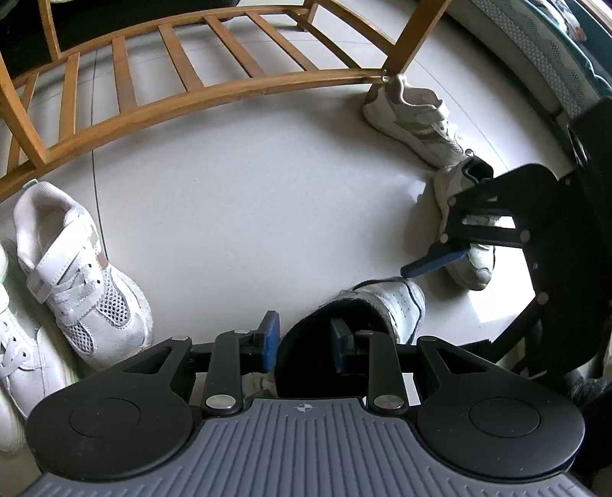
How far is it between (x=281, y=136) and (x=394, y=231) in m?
0.151

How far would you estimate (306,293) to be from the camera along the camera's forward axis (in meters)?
0.234

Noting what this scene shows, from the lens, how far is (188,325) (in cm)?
20.2

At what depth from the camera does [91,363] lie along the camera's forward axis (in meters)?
0.148

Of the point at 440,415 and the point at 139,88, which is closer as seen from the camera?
the point at 440,415

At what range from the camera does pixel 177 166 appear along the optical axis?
0.802 feet

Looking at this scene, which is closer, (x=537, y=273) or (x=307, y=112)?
(x=537, y=273)

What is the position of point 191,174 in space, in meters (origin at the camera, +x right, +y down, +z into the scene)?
(-0.103, -0.071, 0.245)

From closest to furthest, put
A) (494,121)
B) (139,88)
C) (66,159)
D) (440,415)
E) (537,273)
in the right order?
(440,415), (537,273), (66,159), (139,88), (494,121)

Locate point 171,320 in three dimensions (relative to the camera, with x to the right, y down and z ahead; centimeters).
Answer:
(-10.1, 5.1, 20.0)

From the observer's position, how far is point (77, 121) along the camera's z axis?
9.24 inches

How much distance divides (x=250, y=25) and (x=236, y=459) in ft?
1.727

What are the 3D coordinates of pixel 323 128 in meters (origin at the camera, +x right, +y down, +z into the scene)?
(0.021, -0.139, 0.304)

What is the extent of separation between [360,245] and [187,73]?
0.250 metres

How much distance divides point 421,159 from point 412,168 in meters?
0.028

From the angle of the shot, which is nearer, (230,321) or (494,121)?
(230,321)

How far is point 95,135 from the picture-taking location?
0.184 meters

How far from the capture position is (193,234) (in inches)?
8.93

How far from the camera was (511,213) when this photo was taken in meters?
0.149

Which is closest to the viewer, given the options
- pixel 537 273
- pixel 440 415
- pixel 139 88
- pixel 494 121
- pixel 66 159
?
pixel 440 415

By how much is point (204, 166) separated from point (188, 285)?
112 millimetres

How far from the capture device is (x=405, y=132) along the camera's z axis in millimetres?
307

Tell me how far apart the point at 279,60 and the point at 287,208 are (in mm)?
238
